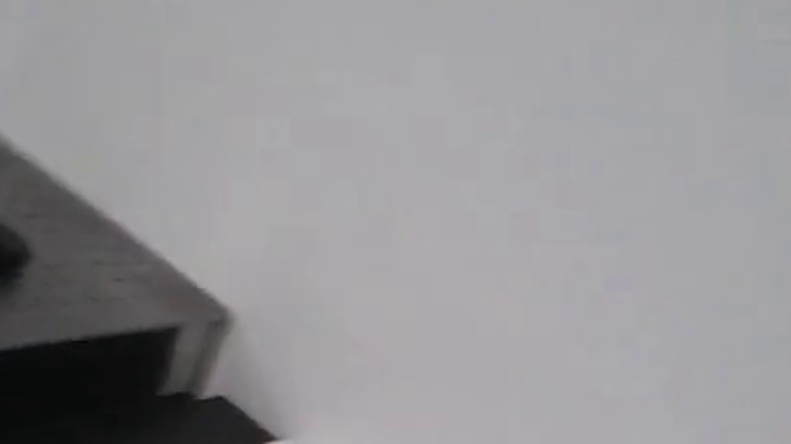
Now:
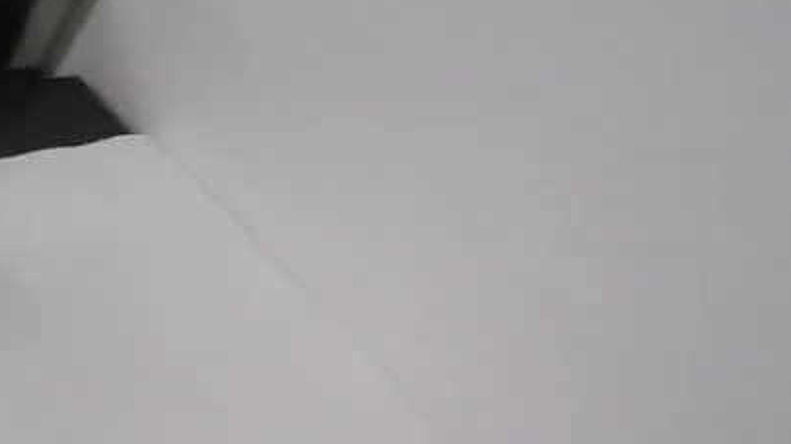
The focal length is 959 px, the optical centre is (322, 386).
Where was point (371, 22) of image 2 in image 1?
[480, 314]
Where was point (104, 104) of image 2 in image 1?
[248, 417]
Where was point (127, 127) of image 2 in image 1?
[271, 435]
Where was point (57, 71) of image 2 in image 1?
[203, 393]
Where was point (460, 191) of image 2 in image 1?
out of view
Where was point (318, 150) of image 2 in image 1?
[447, 433]
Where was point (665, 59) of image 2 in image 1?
[774, 311]
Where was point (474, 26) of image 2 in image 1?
[577, 305]
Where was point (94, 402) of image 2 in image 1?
out of view
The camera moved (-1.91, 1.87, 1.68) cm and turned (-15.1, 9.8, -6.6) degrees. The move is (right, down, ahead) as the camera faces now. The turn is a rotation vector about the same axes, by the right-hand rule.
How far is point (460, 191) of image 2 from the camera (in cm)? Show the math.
In image 1: out of view, so can't triangulate
Depth ~ 62.8 cm
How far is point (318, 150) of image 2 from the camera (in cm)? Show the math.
In image 1: (447, 433)
Lens distortion: small
Without the rotation = (447, 433) rotated by (15.1, -9.8, 6.6) degrees = (291, 182)
Parallax in y = 182 - 150 = 32 px
Pixels from centre = 182 - 386 = -204 px
Depth = (focal length * move down - pixels from centre * move ahead) / parallax = (959 * 1.87 - (-204) * 1.68) / 32 = (1793.33 - (-342.72)) / 32 = 2136.05 / 32 = 66.8 cm
